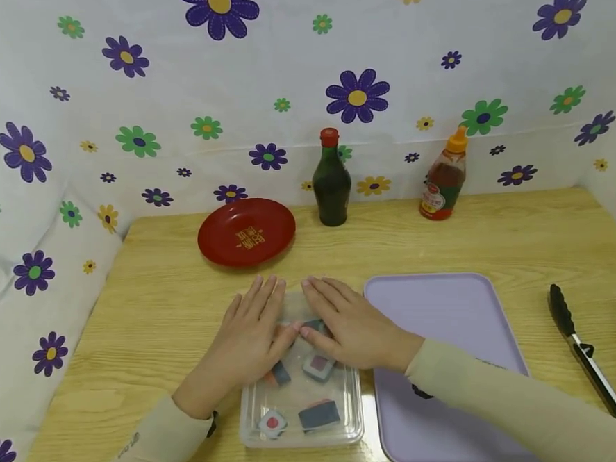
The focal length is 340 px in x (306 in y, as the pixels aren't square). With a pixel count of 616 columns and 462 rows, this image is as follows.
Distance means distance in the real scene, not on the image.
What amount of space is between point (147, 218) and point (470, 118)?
0.692 meters

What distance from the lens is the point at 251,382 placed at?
1.412ft

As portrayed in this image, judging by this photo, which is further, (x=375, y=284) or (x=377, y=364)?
(x=375, y=284)

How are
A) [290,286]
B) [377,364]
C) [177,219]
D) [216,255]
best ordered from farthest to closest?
1. [177,219]
2. [216,255]
3. [290,286]
4. [377,364]

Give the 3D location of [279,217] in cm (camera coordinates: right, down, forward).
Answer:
(-6.0, -3.2, 72.0)

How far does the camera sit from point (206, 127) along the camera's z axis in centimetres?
59.3

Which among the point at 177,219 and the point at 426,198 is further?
the point at 177,219

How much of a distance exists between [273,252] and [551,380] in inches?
19.57

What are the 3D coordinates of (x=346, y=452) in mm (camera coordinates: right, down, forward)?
(50, 319, 437)

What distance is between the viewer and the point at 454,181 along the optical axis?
617 mm

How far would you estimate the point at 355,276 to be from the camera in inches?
24.47

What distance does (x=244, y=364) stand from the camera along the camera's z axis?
0.418m

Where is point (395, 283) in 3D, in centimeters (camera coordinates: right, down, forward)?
(14.9, 9.9, 57.8)

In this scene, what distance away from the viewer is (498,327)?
1.689 feet

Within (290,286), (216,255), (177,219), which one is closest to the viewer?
(290,286)

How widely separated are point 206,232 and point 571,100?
0.687 metres

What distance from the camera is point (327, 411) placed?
1.527ft

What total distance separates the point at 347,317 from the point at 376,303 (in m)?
0.116

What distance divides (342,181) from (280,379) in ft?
1.237

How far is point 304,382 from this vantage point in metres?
0.501

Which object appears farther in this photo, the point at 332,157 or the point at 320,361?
the point at 332,157

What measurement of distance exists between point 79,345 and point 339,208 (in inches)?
21.01

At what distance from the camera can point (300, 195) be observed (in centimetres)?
73.0
